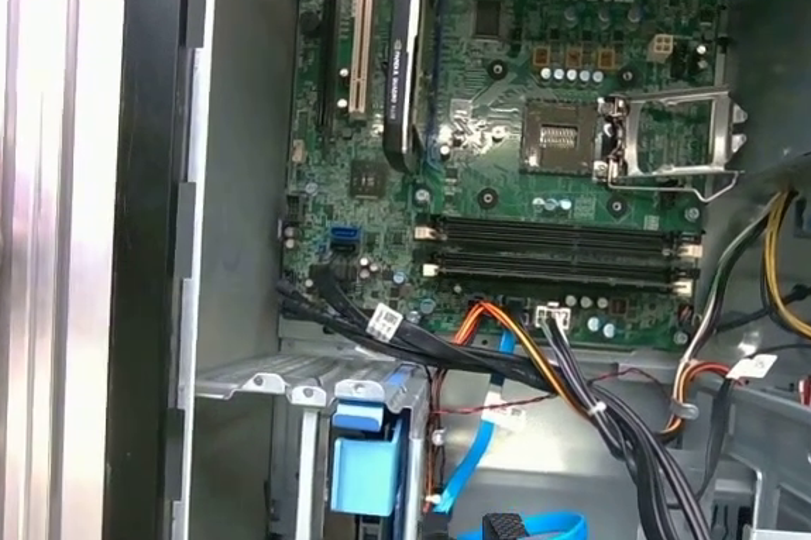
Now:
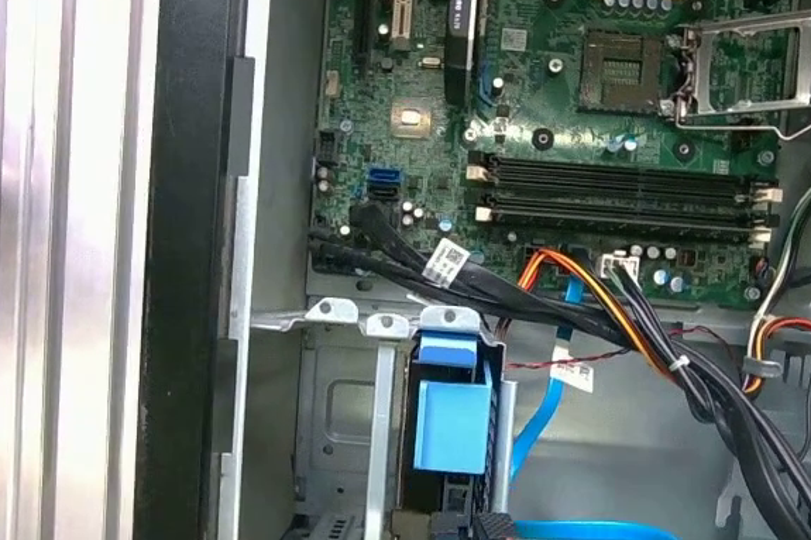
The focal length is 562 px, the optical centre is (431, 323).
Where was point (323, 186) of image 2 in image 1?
[290, 244]
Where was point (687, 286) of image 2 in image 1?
[620, 331]
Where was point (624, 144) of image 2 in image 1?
[560, 203]
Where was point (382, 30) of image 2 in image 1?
[341, 103]
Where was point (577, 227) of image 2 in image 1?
[517, 280]
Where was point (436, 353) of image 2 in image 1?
[346, 419]
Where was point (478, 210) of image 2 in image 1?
[425, 267]
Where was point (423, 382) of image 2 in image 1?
[339, 441]
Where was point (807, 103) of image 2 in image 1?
[722, 169]
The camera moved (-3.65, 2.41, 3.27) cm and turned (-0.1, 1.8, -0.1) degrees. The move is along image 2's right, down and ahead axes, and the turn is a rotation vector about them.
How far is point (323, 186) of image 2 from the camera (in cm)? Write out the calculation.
Same point in image 1: (290, 244)
Lens distortion: small
Corrected for the turn = (290, 244) rotated by (0.1, -1.8, 0.1) degrees = (271, 242)
Parallax in y = 242 - 186 = 56 px
Pixels from centre = 242 - 323 = -81 px
Depth = (focal length * move down - pixels from centre * move ahead) / parallax = (562 * 2.41 - (-81) * 3.27) / 56 = (1354.42 - (-264.87)) / 56 = 1619.29 / 56 = 28.9 cm
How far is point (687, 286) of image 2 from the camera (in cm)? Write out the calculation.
Same point in image 1: (620, 331)
Lens distortion: small
Corrected for the turn = (620, 331) rotated by (0.1, -1.8, 0.1) degrees = (601, 330)
Parallax in x = 601 - 687 = -86 px
Pixels from centre = 601 - 431 = 170 px
Depth = (focal length * move right - pixels from centre * move ahead) / parallax = (562 * (-3.65) - 170 * 3.27) / (-86) = (-2051.3 - 555.9) / (-86) = -2607.2 / (-86) = 30.3 cm
